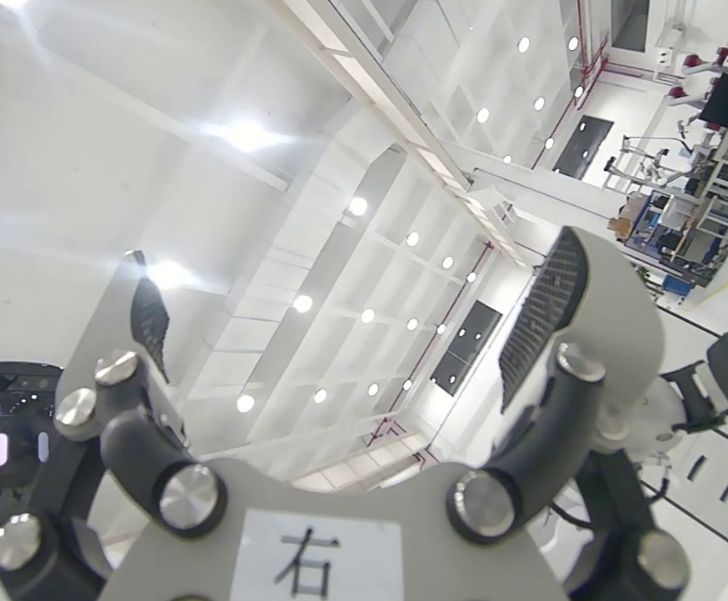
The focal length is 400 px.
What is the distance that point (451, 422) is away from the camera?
757.0cm

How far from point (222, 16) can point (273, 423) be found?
5522mm

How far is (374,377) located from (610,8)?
8316 mm

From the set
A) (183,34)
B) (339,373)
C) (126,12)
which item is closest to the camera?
(126,12)

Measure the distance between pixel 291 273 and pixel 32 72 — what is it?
3329mm

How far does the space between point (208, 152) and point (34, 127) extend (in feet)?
5.365

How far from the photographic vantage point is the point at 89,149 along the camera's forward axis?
3.275 metres

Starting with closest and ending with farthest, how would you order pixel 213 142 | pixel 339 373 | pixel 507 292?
pixel 213 142 < pixel 339 373 < pixel 507 292

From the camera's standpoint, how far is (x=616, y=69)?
7.222 metres

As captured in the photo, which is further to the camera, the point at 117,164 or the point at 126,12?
the point at 117,164

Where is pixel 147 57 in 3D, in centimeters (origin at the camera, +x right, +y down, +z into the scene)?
(-201.4, -226.3, 317.7)

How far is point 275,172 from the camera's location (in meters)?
4.638

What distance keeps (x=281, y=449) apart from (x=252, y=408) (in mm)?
1024

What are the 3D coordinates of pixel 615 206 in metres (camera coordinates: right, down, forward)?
(3.311, -1.242, 5.332)

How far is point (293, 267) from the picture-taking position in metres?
4.915

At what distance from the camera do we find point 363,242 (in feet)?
19.262

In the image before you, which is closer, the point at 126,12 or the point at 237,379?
the point at 126,12

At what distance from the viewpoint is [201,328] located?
4.934 m

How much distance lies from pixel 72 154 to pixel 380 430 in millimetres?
6768

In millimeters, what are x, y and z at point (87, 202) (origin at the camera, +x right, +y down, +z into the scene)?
(-2687, -929, 3485)

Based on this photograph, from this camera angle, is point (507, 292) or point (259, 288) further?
point (507, 292)

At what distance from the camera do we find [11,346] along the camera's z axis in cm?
372.0

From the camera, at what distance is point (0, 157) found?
113.30 inches
